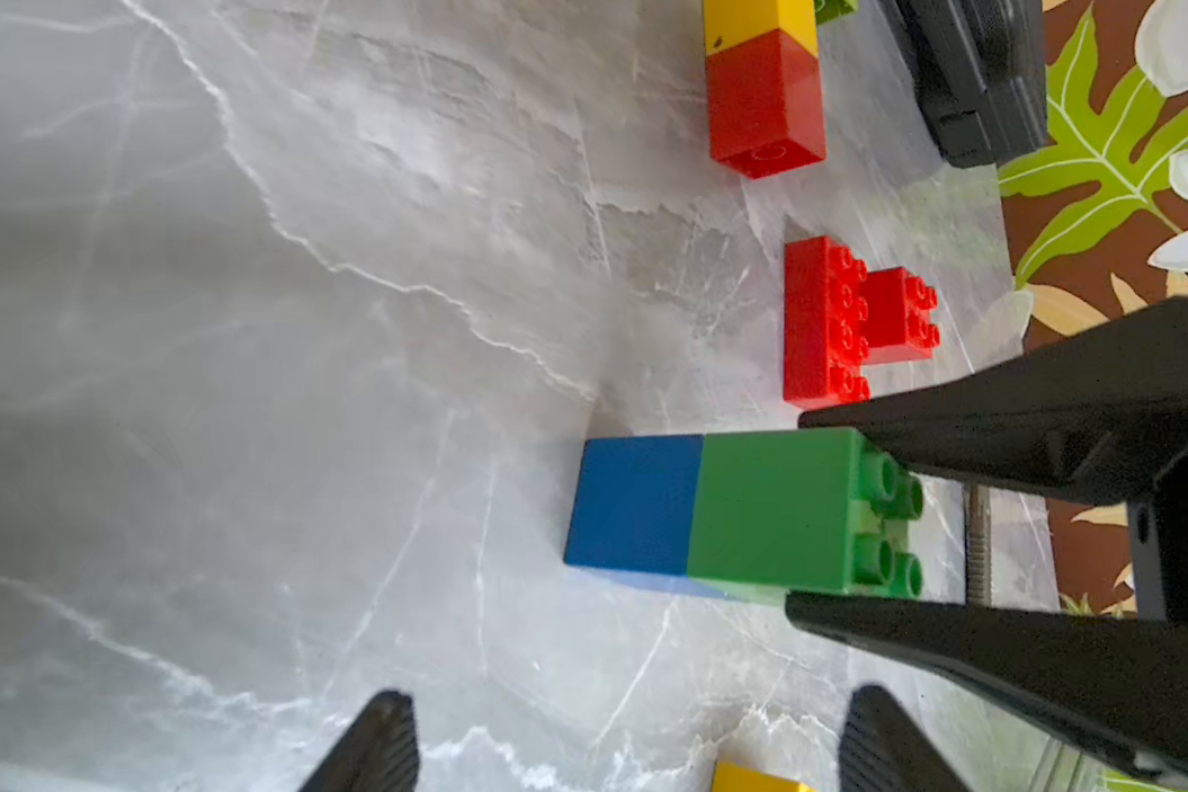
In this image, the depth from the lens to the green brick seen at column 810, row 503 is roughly sixteen centimetres.
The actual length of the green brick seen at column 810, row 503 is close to five centimetres.
